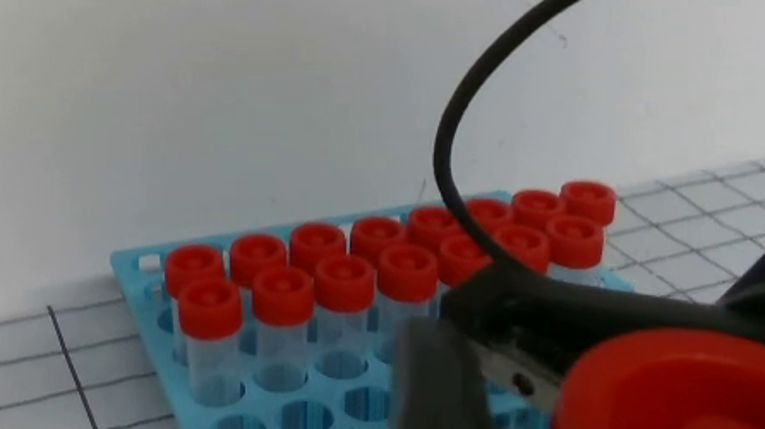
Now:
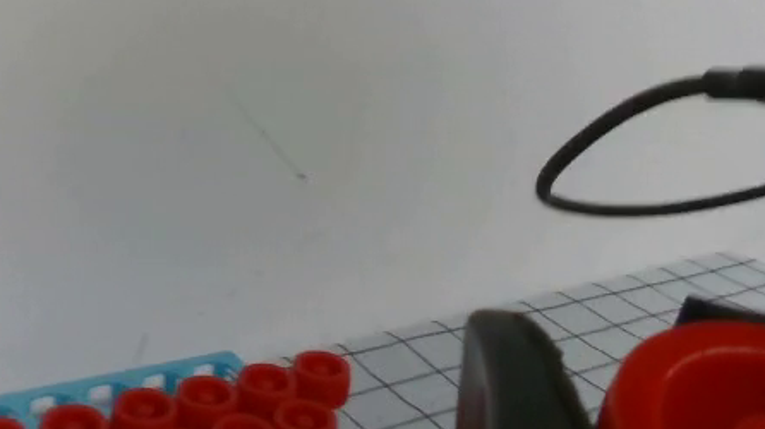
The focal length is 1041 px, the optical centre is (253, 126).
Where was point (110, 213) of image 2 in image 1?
[395, 71]
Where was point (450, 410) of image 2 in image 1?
[716, 246]
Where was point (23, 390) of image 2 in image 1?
[328, 220]
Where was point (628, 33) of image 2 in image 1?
out of view
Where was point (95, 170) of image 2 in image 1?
[381, 34]
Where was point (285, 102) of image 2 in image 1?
out of view
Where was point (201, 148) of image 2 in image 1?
[474, 11]
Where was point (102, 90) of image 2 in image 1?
out of view
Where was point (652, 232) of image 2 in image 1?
out of view
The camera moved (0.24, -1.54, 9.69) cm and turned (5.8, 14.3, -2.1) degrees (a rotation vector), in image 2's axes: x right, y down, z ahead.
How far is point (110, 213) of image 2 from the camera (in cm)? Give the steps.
Same point in image 1: (395, 71)
Lens distortion: small
Corrected for the turn = (395, 71) rotated by (-5.8, -14.3, 2.1) degrees = (134, 177)
Disparity in y = 177 - 213 = -36 px
Pixels from centre = 177 - 126 = 51 px
Depth = (focal length * move down - pixels from centre * move ahead) / disparity = (1041 * (-1.54) - 51 * 9.69) / (-36) = (-1603.14 - 494.19) / (-36) = -2097.33 / (-36) = 58.3 cm
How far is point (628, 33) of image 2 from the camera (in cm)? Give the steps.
Same point in image 1: out of view, so can't triangulate
Estimated depth ~ 77.7 cm
